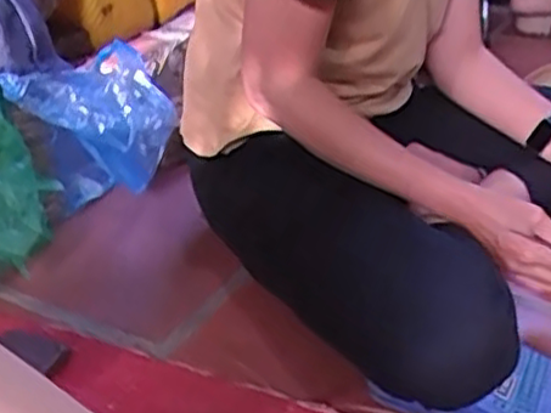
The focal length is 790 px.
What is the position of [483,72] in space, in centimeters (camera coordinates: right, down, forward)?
(24.3, -15.7, 92.9)

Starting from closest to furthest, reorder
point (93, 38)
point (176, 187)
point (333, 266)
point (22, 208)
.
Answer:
point (333, 266)
point (22, 208)
point (176, 187)
point (93, 38)

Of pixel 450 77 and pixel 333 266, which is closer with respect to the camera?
pixel 333 266

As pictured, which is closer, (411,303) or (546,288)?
(411,303)

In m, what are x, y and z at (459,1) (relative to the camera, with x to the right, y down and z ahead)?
(0.209, -0.234, 0.906)

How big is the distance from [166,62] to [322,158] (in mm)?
524

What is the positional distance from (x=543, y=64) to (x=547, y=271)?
0.925 metres

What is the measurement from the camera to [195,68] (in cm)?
89.1

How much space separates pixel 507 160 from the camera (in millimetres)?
975

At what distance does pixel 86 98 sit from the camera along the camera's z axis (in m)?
0.909

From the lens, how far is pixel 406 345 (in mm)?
713

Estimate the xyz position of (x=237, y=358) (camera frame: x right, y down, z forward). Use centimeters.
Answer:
(-3.8, 15.3, 78.7)

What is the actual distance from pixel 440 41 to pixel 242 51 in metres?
0.275

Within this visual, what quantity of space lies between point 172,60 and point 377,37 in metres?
0.553

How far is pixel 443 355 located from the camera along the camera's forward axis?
685 millimetres

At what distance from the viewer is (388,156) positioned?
81.4 centimetres

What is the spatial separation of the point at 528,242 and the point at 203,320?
1.175ft

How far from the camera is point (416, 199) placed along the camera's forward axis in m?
0.834

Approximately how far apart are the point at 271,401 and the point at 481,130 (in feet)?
1.494

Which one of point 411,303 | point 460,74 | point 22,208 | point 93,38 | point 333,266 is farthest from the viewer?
point 93,38

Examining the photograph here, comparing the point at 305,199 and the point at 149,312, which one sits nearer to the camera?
the point at 305,199

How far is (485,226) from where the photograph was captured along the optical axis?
79.6 centimetres

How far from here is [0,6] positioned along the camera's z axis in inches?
32.96
